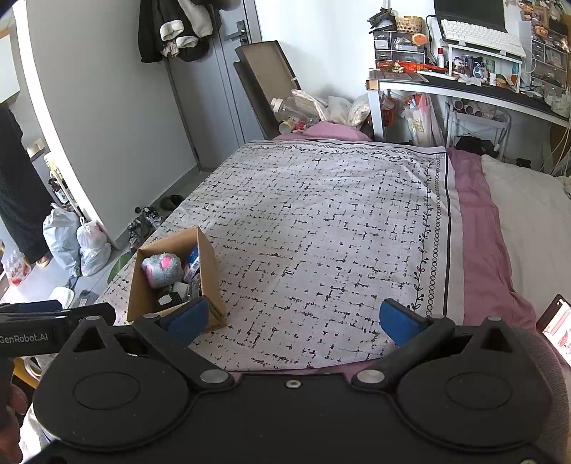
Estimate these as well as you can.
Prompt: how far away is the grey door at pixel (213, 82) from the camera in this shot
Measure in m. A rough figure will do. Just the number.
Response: 1.42

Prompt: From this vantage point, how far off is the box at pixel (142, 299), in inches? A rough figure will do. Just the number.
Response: 17

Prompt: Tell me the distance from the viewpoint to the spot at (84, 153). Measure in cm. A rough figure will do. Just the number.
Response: 107

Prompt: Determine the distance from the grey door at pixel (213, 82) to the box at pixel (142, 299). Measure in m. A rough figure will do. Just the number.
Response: 1.47

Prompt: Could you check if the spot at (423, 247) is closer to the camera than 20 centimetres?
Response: no

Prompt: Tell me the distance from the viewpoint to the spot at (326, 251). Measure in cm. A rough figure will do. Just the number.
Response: 51

